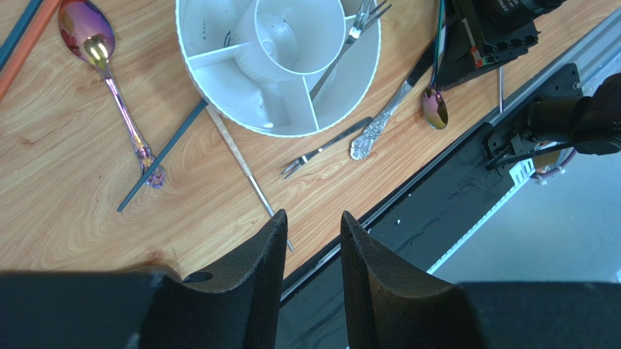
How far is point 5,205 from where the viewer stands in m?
0.257

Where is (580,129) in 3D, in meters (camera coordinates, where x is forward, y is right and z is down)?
(0.375, 0.320, -0.058)

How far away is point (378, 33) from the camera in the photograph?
246mm

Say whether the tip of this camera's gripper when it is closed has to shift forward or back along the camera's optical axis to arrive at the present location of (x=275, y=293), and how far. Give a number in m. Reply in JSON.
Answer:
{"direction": "back", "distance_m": 0.053}

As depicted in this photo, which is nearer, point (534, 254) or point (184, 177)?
point (184, 177)

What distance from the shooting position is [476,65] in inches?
12.33

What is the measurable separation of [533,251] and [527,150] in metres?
0.189

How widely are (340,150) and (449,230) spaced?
21.3cm

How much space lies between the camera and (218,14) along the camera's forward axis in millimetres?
261

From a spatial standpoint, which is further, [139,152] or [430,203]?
[430,203]

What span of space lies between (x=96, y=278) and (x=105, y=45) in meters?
0.285

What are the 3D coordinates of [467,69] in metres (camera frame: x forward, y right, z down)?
(0.333, 0.163, -0.116)

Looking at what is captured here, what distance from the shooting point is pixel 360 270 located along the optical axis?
80 millimetres

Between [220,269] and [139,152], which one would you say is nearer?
[220,269]

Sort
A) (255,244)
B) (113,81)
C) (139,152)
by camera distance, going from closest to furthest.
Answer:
(255,244) < (113,81) < (139,152)

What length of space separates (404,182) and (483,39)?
0.609ft

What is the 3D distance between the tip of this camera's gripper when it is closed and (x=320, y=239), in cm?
23.5

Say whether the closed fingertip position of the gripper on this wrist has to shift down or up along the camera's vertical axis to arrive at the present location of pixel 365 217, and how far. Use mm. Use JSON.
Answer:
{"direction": "down", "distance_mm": 31}

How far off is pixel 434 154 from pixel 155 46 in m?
0.340

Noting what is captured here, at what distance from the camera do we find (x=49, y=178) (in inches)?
10.40

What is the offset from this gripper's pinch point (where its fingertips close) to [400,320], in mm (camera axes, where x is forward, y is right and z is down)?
(-100, 14, 4)

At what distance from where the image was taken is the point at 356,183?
1.248 feet

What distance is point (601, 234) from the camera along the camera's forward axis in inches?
23.94

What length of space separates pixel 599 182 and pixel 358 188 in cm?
50.4

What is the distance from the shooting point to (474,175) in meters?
0.447

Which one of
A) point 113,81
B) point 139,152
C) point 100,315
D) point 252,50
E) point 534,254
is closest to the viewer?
point 100,315

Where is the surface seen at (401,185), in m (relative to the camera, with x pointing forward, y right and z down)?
(0.411, 0.113, 0.011)
